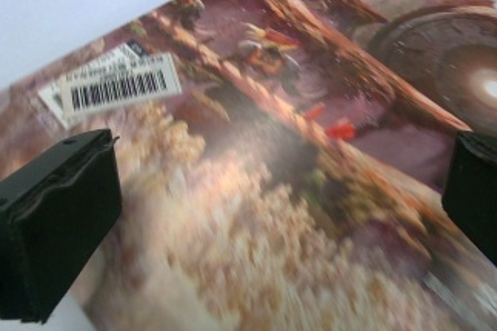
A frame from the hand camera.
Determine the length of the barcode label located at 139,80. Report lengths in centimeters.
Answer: 4.0 centimeters
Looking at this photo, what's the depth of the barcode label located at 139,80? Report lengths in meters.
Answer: 0.122 meters
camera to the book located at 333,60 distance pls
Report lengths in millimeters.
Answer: 136 millimeters
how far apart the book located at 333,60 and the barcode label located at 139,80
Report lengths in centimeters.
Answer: 7.6 centimeters
